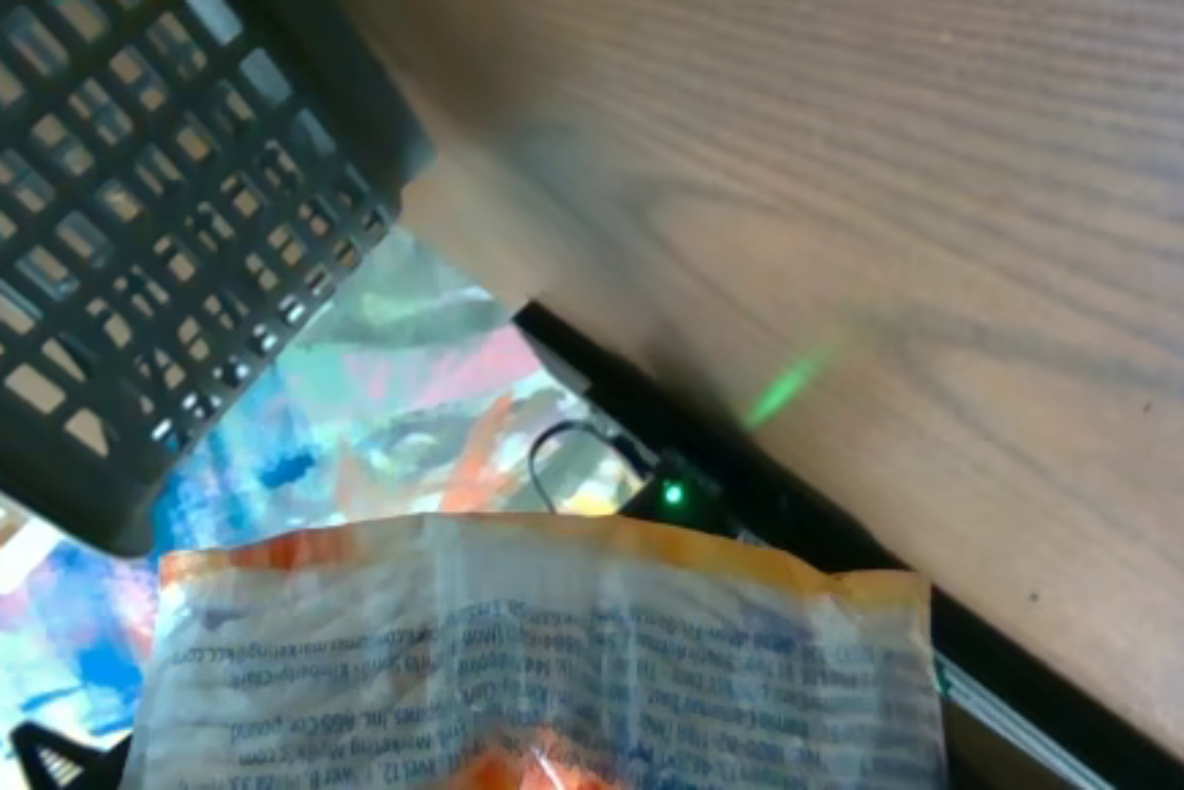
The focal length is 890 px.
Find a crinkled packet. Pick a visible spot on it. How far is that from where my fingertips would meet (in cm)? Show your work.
Where the fingertips would meet: pixel (515, 729), depth ≈ 9.5 cm
Crinkled packet: pixel (521, 706), depth ≈ 7.2 cm
Forward = object depth - fingertip depth = 7.2 - 9.5 = -2.3 cm
Right of the fingertips ≈ 0.1 cm
Down from the fingertips ≈ -1.0 cm
Straight-line distance = sqrt(forward^2 + right^2 + down^2) = sqrt((-2.3)^2 + 0.1^2 + (-1.0)^2) = 2.5 cm
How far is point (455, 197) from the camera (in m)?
0.558
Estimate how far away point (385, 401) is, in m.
1.027
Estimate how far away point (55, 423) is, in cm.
42.6
